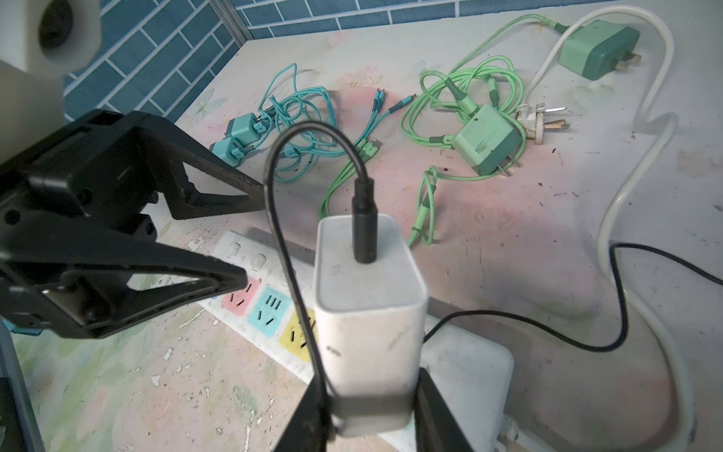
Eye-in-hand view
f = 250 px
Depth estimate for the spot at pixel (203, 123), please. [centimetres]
51.3 cm
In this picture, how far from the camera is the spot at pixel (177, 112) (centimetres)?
61.4 cm
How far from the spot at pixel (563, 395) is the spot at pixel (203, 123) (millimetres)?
653 mm
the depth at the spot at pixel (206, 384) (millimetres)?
250 mm
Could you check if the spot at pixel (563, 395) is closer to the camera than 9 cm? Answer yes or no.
No
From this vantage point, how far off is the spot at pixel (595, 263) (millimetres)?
189 mm
